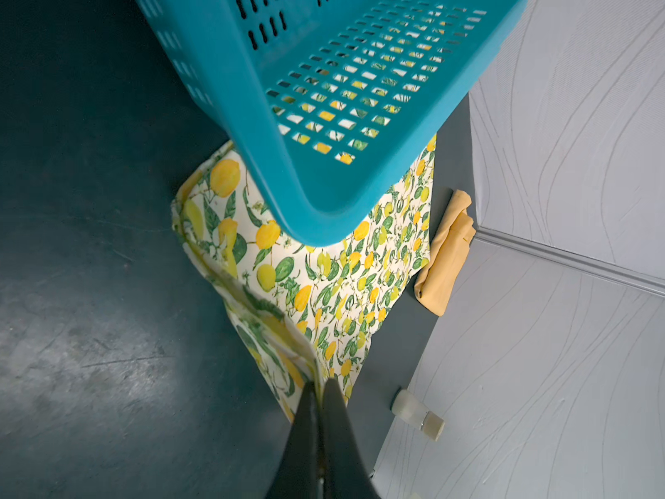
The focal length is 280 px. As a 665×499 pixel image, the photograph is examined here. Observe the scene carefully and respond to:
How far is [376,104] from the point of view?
144mm

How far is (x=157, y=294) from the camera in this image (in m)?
0.17

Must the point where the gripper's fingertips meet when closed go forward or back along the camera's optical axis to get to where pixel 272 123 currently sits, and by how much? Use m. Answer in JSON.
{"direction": "back", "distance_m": 0.020}

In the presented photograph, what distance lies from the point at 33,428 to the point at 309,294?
0.19 metres

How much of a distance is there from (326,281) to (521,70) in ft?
1.33

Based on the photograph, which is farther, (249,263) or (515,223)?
(515,223)

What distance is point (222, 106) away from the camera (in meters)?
0.07

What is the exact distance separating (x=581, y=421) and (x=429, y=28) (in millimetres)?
829

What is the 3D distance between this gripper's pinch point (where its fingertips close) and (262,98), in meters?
0.09

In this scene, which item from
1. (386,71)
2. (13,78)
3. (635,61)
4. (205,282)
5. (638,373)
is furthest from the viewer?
(638,373)

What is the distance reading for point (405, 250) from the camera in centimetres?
42.2

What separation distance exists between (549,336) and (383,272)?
59.8cm

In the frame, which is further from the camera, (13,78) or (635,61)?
(635,61)

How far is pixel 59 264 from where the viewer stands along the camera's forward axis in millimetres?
127

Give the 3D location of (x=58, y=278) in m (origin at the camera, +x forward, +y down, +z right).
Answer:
(0.129, 0.013, -0.133)

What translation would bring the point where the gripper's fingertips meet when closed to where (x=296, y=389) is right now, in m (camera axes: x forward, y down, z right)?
(0.015, 0.003, -0.008)

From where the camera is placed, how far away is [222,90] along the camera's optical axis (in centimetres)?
6.3

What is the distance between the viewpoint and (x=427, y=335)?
2.499ft

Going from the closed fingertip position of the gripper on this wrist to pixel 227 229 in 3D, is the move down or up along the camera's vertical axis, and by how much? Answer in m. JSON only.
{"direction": "up", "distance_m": 0.061}

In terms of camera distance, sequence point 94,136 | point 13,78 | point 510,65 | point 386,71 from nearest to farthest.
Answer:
point 13,78, point 94,136, point 386,71, point 510,65

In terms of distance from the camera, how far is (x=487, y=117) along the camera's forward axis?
51.0cm

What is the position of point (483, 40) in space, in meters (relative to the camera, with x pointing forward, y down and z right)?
(0.164, -0.113, 0.087)

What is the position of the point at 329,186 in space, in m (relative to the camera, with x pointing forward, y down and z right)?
(0.118, -0.025, -0.002)

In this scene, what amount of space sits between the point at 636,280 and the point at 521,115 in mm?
522

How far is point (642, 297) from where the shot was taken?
0.68m

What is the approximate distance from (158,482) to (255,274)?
169 mm

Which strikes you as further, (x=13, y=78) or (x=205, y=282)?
(x=205, y=282)
